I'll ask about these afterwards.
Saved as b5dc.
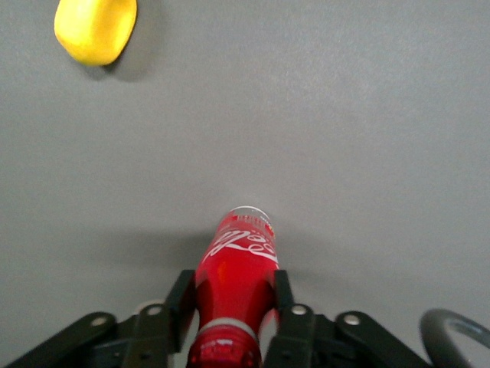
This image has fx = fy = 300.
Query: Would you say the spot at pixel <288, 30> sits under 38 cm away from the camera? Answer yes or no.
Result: Yes
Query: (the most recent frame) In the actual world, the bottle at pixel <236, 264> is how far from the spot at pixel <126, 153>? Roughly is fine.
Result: Roughly 18 cm in a straight line.
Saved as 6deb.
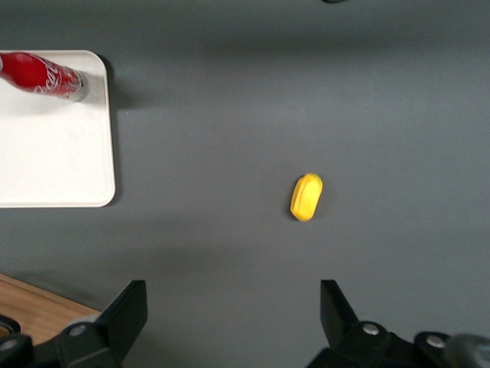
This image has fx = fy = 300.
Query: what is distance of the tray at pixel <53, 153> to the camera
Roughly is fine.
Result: Around 51 cm.
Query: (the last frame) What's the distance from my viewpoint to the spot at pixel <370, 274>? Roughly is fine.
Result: I'd estimate 57 cm.
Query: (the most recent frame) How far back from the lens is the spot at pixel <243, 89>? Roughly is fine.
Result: Estimated at 51 cm.
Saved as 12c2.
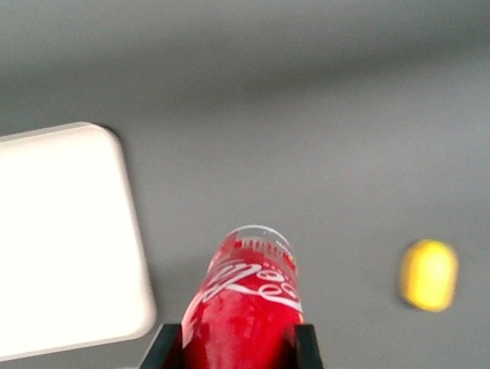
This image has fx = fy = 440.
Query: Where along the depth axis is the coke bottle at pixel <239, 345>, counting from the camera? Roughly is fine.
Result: It's roughly 13 cm from the lens.
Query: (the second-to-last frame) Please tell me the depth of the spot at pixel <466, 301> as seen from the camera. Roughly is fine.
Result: 58 cm or so.
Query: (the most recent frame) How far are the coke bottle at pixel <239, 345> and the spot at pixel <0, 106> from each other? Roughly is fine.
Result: Estimated: 51 cm.
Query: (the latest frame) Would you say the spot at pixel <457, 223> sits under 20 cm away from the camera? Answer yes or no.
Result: No
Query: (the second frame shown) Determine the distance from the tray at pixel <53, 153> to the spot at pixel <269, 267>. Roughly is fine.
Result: It comes to 44 cm.
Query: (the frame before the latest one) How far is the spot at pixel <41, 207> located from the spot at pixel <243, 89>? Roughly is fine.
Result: It's about 42 cm.
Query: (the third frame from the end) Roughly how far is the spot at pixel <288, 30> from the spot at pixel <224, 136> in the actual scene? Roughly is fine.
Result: Around 11 cm.
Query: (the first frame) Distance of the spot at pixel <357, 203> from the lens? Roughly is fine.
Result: Close to 27 cm.
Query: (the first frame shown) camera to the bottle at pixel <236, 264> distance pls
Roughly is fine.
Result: Roughly 15 cm.
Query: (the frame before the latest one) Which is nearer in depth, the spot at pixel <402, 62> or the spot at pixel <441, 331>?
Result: The spot at pixel <402, 62> is closer.
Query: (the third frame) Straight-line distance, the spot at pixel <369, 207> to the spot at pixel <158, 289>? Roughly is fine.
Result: It comes to 28 cm.
